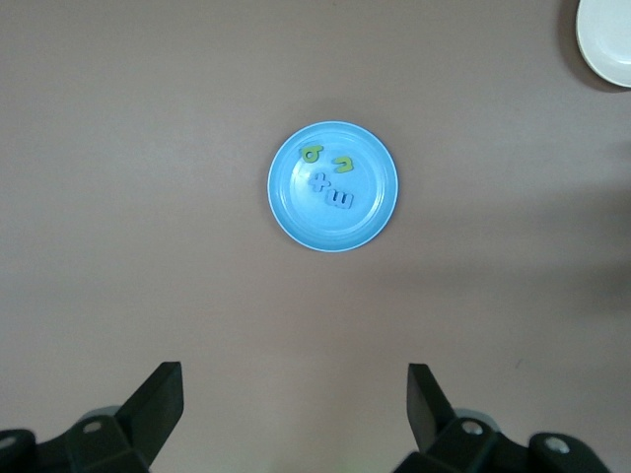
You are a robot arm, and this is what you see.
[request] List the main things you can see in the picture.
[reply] Blue plate, small green and blue characters, white dish, black gripper fingers
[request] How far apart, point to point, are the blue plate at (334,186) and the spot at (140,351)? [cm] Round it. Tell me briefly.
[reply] The blue plate at (334,186) and the spot at (140,351) sit about 44 cm from each other.
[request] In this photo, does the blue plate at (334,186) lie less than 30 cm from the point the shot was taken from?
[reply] No.
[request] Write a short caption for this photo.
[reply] Small foam-like characters on a blue plate
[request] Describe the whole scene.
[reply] A round blue plate holding four small green and blue letter-like shapes sits on a plain greyish-beige surface. Part of a white dish shows in the top right corner, and two black gripper fingers reach in from the bottom edge. Soft shadows fall across the right side.
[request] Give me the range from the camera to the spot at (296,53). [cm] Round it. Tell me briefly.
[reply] The spot at (296,53) sits 58 cm from the camera.
